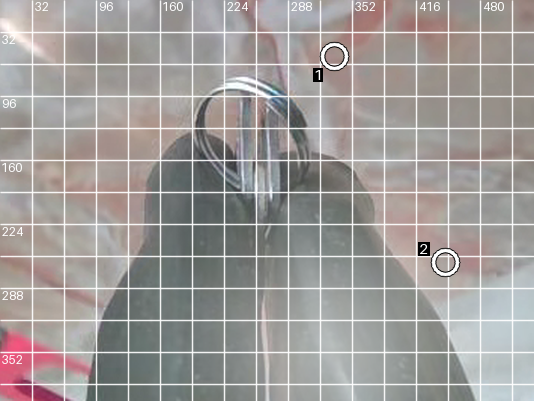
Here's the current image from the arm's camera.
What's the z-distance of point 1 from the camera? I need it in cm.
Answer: 46.4 cm
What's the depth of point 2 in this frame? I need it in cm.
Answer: 66.8 cm
